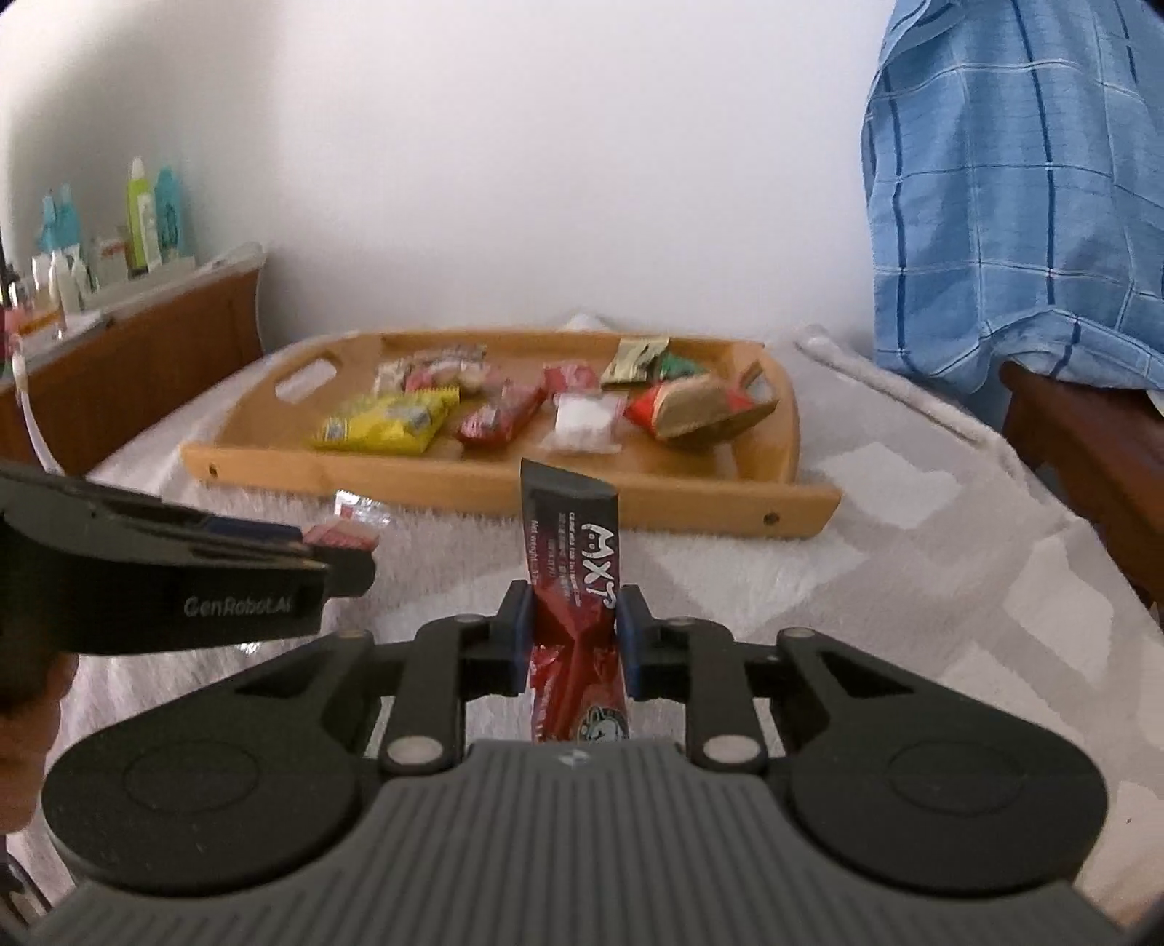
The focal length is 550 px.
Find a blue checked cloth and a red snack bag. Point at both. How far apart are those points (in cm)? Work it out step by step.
Blue checked cloth: pixel (1004, 228), depth: about 39.4 cm
Red snack bag: pixel (564, 375), depth: about 38.8 cm
Difference in the image plane: about 49.0 cm
Depth difference = 39.4 - 38.8 = 0.6 cm
Straight-line distance = sqrt(difference in the image plane^2 + depth difference^2) = sqrt(49.0^2 + 0.6^2) = 49.0 cm
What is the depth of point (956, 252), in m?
0.446
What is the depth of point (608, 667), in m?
0.120
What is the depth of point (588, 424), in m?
0.297
